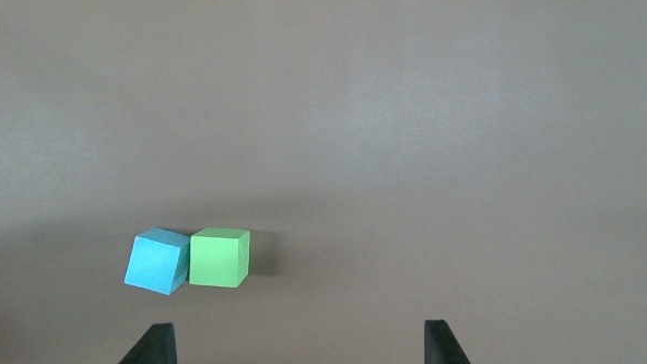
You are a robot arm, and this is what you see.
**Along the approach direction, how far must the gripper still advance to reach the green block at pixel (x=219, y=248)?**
That'd be 34.3 cm.

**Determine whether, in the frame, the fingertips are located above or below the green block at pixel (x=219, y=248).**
The fingertips appear below the green block at pixel (x=219, y=248) in the frame.

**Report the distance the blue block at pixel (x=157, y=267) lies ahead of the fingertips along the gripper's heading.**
Around 34.5 cm to go.

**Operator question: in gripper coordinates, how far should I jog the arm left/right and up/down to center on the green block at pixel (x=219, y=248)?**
It's 11.9 cm left and 7.1 cm down.

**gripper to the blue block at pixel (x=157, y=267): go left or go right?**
The blue block at pixel (x=157, y=267)? left.

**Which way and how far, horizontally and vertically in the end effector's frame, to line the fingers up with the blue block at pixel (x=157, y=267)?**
It's 19.6 cm left and 9.6 cm down.

